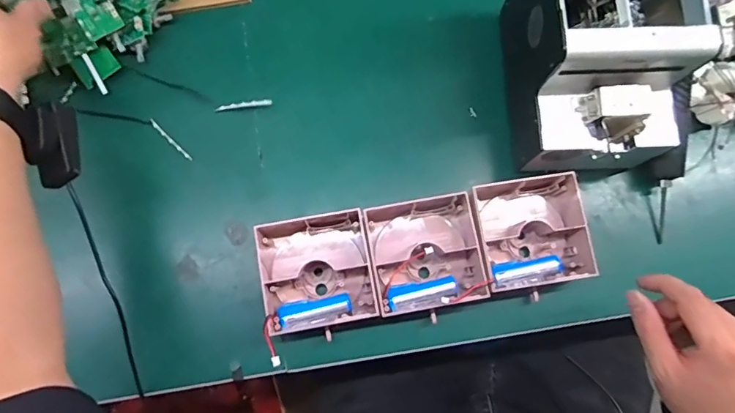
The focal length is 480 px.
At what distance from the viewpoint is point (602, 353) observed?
1.972 ft

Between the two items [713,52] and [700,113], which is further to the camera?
[700,113]

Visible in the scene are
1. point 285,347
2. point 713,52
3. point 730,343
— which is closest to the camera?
point 730,343

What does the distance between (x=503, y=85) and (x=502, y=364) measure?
35.1 centimetres

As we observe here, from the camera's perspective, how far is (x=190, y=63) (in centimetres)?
52.2

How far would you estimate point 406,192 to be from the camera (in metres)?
0.515

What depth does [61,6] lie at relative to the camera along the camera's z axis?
0.478 metres

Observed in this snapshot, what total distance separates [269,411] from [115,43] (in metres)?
0.801

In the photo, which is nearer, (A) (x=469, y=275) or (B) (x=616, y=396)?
(A) (x=469, y=275)

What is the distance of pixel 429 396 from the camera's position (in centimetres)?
59.7

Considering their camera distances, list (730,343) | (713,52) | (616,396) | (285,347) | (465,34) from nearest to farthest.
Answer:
1. (730,343)
2. (713,52)
3. (285,347)
4. (465,34)
5. (616,396)

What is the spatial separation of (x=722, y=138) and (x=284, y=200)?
47.1 centimetres

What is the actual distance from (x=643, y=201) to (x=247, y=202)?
41.3cm

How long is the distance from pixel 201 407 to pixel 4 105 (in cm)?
90.9

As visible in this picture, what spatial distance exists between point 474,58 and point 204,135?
300 mm

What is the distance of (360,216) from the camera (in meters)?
0.449

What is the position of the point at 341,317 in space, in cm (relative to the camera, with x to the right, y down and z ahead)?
(-2.4, 10.1, 44.1)

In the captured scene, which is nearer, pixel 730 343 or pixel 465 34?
pixel 730 343

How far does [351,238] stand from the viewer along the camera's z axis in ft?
1.594

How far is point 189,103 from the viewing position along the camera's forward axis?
0.514m

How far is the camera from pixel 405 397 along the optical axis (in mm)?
594

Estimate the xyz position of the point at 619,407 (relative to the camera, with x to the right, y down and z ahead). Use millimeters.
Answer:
(306, 244, 585)

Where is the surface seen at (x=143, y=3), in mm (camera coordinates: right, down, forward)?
(-232, -211, 501)
